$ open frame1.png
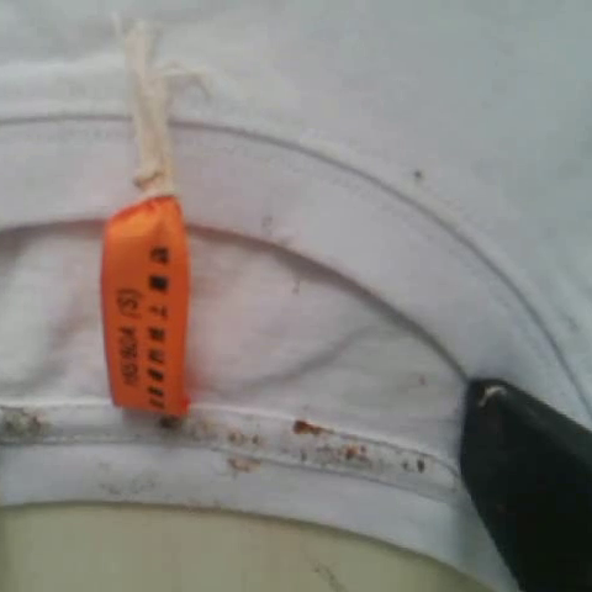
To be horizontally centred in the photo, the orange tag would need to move right.
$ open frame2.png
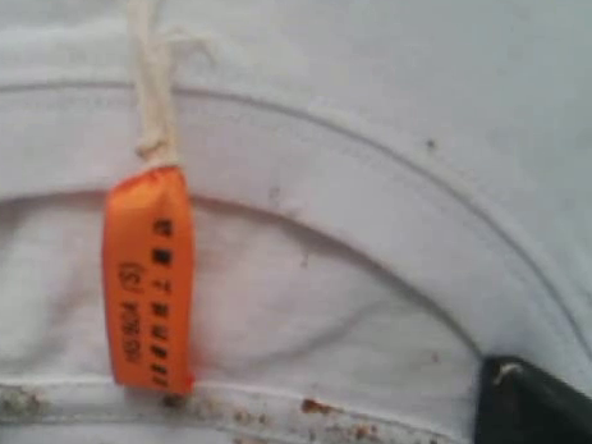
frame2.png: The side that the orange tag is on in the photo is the left.
